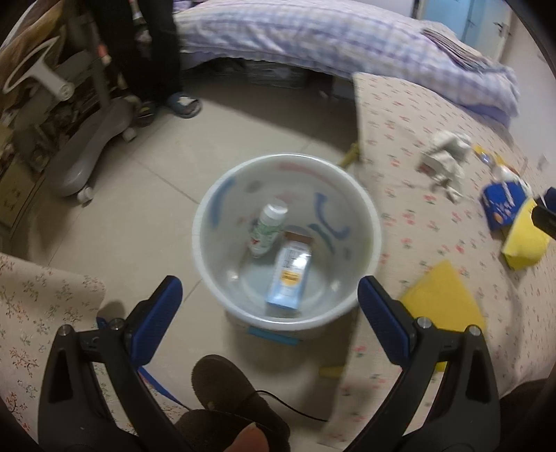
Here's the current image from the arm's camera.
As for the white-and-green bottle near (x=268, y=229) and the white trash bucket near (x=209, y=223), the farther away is the white-and-green bottle.
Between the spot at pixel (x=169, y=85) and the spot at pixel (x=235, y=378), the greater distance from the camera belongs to the spot at pixel (x=169, y=85).
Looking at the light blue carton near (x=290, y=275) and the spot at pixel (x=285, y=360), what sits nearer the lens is the light blue carton near (x=290, y=275).
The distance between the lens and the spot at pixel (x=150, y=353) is 6.2 cm.
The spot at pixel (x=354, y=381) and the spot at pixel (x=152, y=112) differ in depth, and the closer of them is the spot at pixel (x=354, y=381).
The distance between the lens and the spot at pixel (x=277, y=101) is 78.0 cm.
